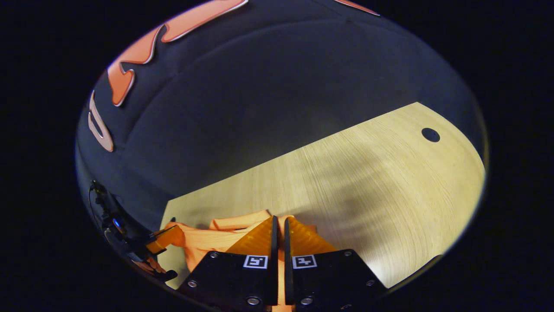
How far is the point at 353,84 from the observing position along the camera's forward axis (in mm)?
199

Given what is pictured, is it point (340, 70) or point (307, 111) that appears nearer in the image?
point (340, 70)

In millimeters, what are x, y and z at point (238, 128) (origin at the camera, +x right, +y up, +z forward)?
(-77, 69, 261)

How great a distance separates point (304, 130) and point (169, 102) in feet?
0.929

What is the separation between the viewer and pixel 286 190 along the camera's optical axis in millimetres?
258

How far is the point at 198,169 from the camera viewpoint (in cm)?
34.1

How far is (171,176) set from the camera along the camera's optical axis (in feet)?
1.159

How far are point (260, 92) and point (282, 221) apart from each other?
0.214 metres

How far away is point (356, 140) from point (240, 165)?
0.931ft

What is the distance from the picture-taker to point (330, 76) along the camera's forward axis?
0.187m

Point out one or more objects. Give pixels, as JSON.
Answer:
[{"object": "shirt", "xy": [207, 240]}]

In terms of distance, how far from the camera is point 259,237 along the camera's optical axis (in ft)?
0.317

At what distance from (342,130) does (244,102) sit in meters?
0.229

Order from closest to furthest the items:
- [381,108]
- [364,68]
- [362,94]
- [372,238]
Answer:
[372,238], [364,68], [362,94], [381,108]

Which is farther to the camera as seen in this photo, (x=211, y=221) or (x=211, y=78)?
(x=211, y=221)

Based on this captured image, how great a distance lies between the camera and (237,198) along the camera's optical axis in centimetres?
30.0

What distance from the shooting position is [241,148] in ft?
0.997

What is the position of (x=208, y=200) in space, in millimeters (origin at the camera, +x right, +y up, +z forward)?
(-191, -128, 338)
